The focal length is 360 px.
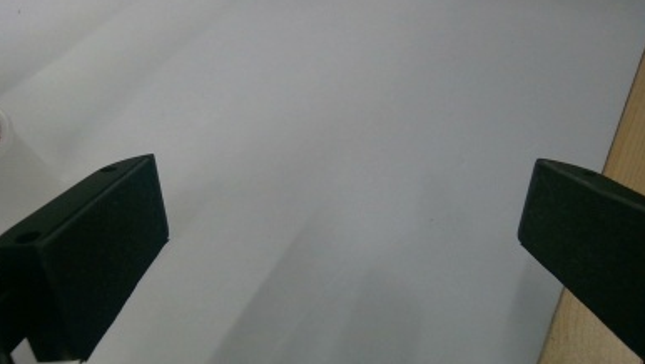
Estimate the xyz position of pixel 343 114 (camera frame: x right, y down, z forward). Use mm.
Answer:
(10, -33, 178)

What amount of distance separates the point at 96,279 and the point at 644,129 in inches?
9.16

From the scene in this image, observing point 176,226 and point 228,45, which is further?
point 228,45

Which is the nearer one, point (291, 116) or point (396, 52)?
point (291, 116)

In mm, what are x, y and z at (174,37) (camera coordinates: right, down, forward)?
(-93, -91, 224)

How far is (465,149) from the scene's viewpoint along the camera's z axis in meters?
0.162

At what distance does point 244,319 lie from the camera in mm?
127

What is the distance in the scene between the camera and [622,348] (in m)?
0.118

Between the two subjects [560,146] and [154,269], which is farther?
[560,146]

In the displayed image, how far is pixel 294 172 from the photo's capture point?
0.527ft

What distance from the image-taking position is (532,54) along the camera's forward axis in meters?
0.193

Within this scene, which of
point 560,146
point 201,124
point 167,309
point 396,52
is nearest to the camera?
point 167,309

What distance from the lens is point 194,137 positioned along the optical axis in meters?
0.176

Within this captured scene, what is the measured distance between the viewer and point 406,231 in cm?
14.2

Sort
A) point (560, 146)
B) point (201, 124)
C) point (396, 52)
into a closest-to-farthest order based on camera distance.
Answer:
point (560, 146)
point (201, 124)
point (396, 52)

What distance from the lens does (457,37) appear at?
0.672 feet

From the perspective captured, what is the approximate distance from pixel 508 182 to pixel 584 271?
0.260 feet

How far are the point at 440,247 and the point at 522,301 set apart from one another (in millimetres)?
31

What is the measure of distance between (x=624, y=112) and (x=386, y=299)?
15.6 cm

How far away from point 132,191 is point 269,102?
0.380ft

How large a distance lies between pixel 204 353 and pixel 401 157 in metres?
0.109

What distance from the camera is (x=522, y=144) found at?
0.162 metres

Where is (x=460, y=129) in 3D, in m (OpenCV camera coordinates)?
(0.064, -0.024, 0.168)
